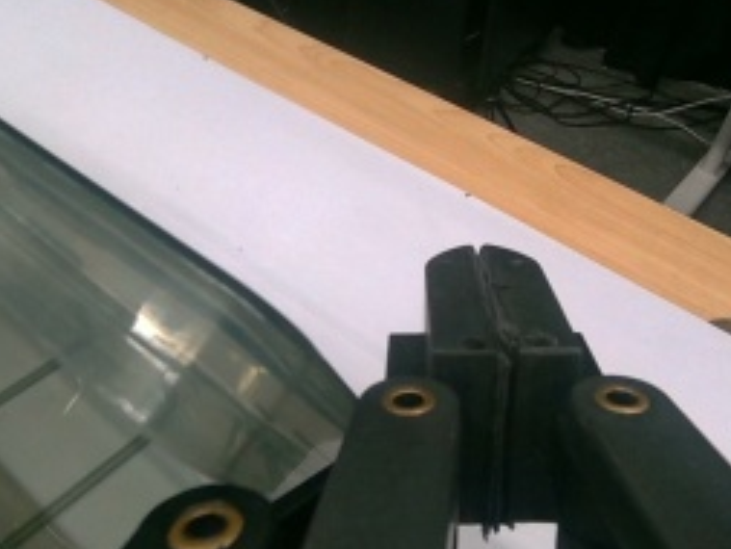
Prompt: At what distance from the camera does the surface at (567, 273) appear?
[A] 286 mm
[B] 181 mm
Response: A

Prompt: At what distance from the camera does the surface at (310, 24) appear?
[A] 1513 mm
[B] 790 mm
Response: A

Prompt: At what distance from the camera does the surface at (576, 365) appear?
[A] 36 mm
[B] 77 mm
Response: B

